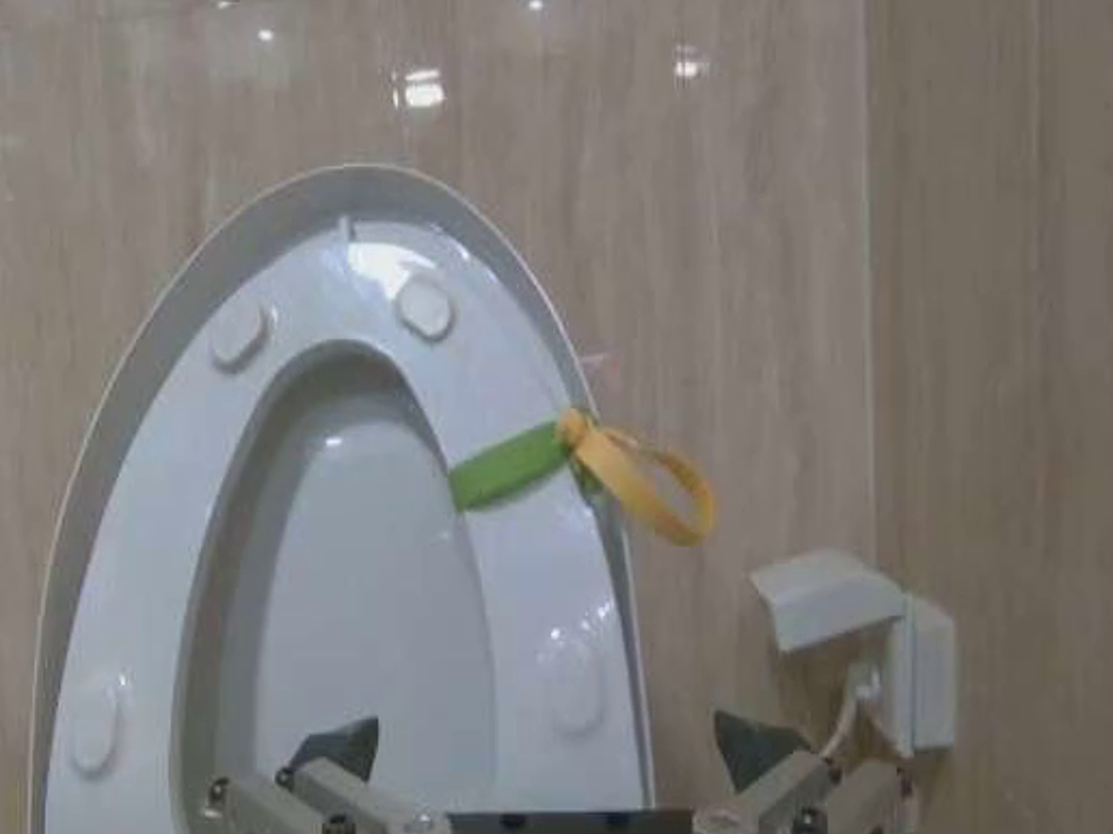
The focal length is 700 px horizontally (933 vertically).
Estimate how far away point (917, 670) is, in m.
0.628
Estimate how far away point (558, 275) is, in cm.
75.1
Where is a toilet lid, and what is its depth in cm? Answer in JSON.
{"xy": [269, 577], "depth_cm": 49.6}
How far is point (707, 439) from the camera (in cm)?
76.3
